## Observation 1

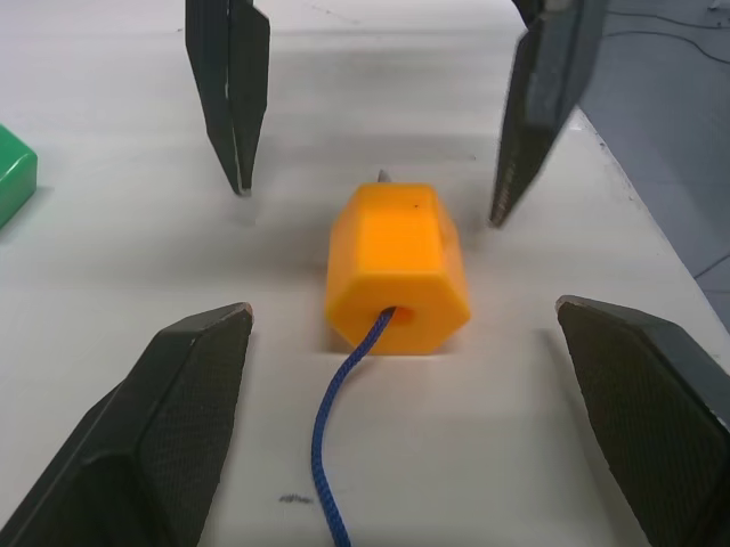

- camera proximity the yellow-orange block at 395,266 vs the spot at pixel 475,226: The yellow-orange block at 395,266.
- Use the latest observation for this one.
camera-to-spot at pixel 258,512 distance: 8 cm.
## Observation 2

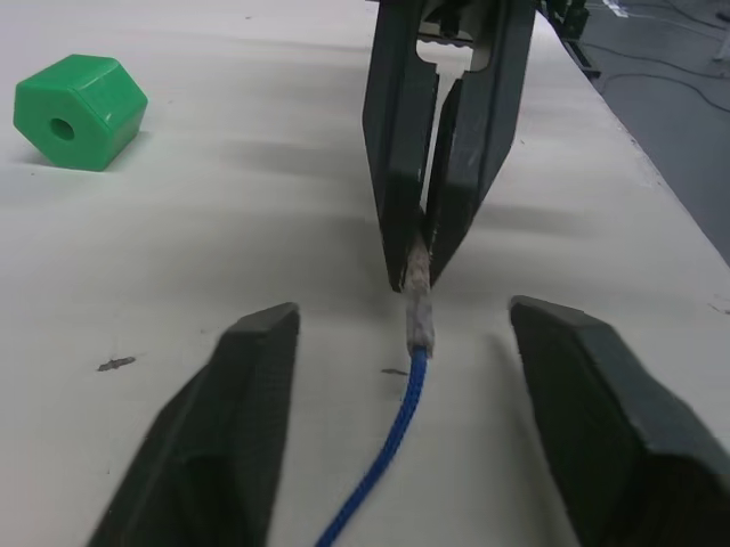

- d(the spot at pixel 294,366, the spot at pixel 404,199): 4 cm.
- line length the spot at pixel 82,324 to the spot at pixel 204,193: 6 cm.
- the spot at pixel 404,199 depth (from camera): 10 cm.
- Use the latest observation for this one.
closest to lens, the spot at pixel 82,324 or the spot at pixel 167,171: The spot at pixel 82,324.
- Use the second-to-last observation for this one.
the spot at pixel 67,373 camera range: 10 cm.
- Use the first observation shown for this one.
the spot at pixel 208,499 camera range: 8 cm.
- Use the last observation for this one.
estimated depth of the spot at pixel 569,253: 14 cm.
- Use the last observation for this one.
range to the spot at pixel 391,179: 10 cm.
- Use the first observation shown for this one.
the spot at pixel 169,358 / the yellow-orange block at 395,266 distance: 4 cm.
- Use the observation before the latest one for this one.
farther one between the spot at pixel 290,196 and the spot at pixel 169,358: The spot at pixel 290,196.
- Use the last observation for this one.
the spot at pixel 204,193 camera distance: 15 cm.
